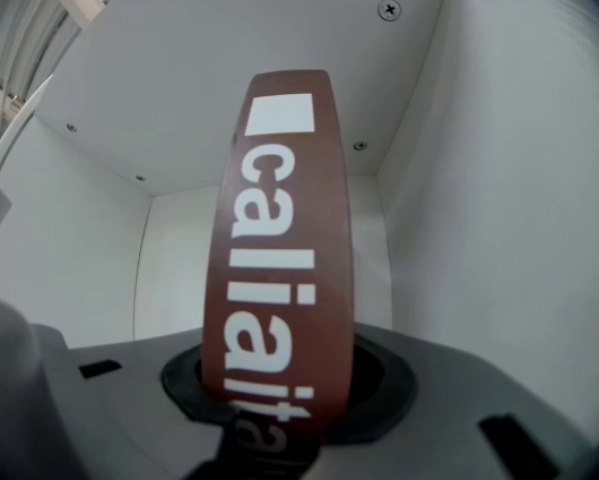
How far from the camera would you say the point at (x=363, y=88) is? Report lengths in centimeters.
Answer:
About 10.0cm from the camera.
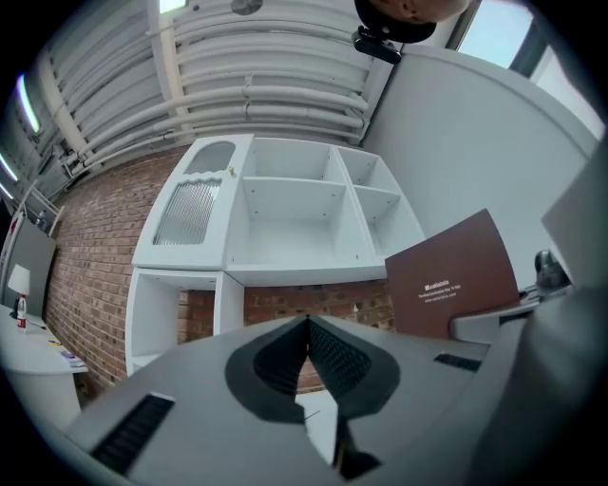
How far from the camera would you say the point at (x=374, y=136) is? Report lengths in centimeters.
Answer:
About 111.8cm from the camera.
